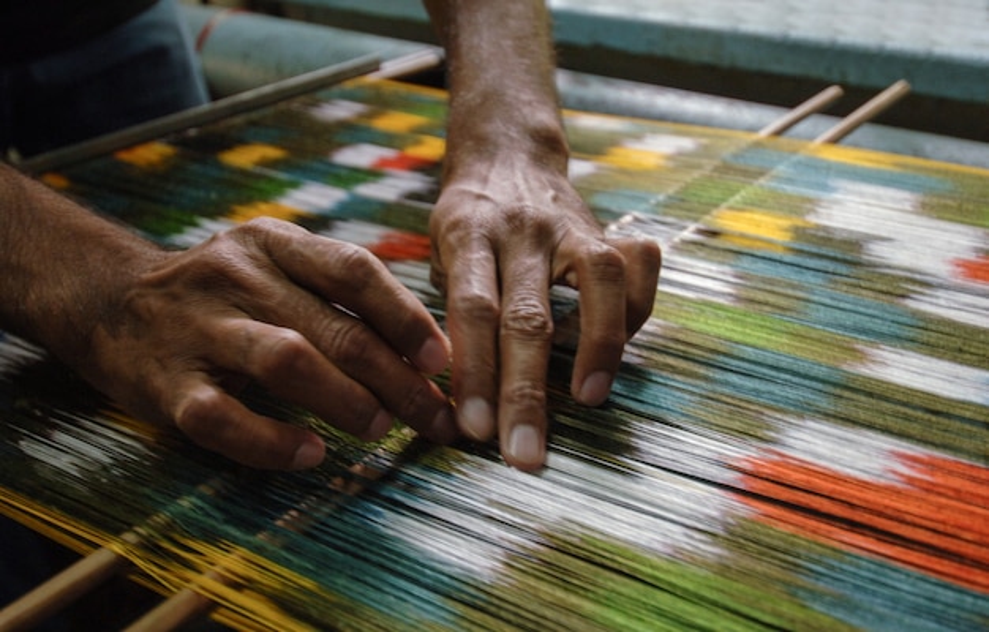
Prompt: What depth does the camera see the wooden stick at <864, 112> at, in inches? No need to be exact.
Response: 29 inches

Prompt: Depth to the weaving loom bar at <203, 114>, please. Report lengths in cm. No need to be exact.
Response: 80 centimetres

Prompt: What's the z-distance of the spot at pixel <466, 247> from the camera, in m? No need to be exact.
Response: 0.54 metres

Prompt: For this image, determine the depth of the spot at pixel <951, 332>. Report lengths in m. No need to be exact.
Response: 0.54 metres

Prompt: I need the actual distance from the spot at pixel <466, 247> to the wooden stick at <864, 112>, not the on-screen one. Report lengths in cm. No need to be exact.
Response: 31 centimetres

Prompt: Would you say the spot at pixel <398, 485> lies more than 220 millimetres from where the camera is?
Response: yes

